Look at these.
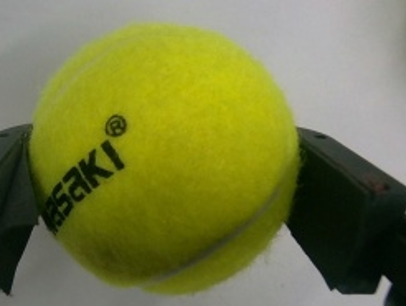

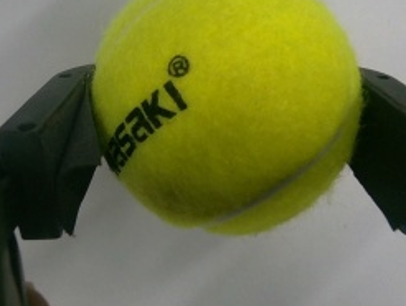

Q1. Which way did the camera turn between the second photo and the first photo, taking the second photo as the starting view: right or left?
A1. Right

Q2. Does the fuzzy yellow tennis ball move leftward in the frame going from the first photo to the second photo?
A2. No

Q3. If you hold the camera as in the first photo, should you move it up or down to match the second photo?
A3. Down

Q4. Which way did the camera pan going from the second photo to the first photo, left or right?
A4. Right

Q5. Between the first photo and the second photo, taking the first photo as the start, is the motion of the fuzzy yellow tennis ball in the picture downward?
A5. No

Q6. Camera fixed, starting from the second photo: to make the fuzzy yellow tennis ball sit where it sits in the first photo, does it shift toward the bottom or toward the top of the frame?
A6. Toward the bottom

